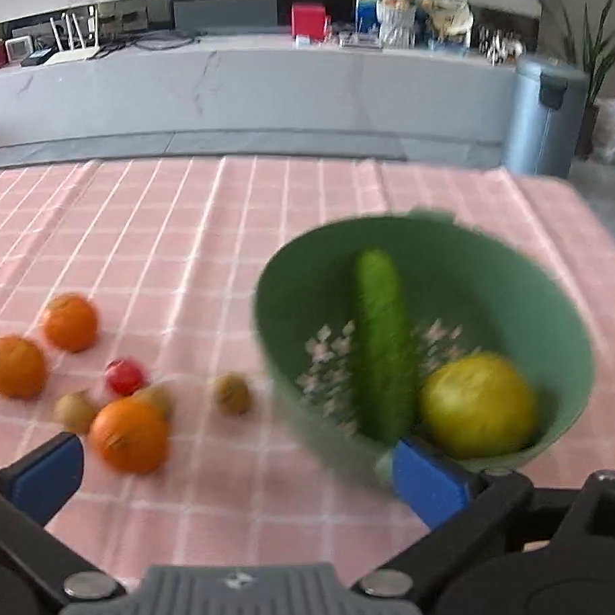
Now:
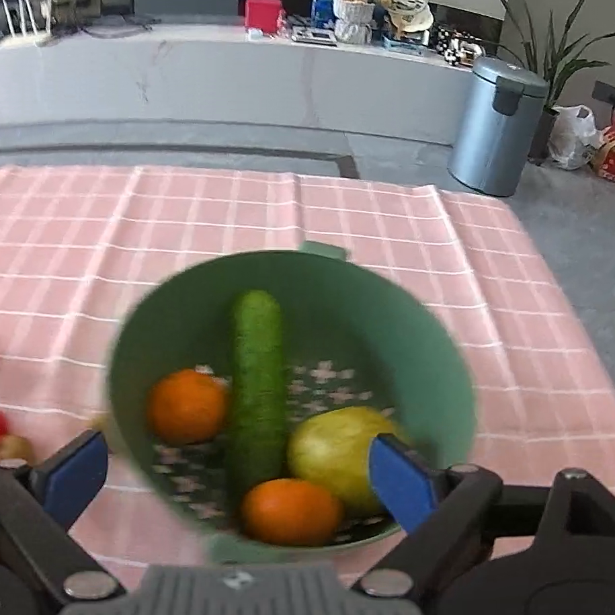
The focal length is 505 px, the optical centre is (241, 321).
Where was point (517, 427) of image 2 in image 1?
[611, 380]
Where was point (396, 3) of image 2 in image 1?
[436, 5]
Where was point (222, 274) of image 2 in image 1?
[341, 236]
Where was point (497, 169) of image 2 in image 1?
[546, 164]
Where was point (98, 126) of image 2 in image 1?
[153, 138]
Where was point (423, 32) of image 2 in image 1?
[465, 33]
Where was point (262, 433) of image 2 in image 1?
[393, 382]
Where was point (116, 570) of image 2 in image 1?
[256, 526]
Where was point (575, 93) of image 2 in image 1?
[614, 86]
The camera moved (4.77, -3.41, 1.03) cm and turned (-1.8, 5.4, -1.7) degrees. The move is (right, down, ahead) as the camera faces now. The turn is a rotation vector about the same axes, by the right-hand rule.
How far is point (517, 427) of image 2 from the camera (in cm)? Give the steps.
In image 1: (611, 380)
Lens distortion: too large to triangulate
Depth ≈ 31.2 cm
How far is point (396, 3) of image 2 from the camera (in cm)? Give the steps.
In image 1: (436, 5)
Lens distortion: too large to triangulate
Depth ≈ 141.4 cm
